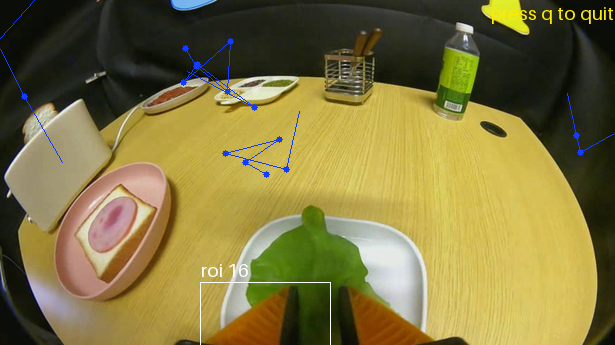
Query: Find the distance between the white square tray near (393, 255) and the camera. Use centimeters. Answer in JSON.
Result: {"answer_cm": 15.5}
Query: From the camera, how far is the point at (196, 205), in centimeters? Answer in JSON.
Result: {"answer_cm": 22.5}
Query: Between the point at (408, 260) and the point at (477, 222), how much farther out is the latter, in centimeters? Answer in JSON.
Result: {"answer_cm": 3.1}
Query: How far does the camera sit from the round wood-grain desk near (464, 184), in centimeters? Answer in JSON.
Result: {"answer_cm": 22.2}
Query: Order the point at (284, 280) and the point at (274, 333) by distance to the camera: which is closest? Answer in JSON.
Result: {"answer": "point at (274, 333)"}
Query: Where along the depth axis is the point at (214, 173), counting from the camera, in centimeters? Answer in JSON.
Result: {"answer_cm": 26.6}
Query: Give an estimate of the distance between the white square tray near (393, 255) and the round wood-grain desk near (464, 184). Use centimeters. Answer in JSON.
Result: {"answer_cm": 14.4}
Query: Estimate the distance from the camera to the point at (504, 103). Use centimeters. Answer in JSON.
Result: {"answer_cm": 46.2}
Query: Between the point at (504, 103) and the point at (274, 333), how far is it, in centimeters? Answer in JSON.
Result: {"answer_cm": 76.7}
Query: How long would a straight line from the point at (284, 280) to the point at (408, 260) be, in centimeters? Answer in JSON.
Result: {"answer_cm": 9.2}
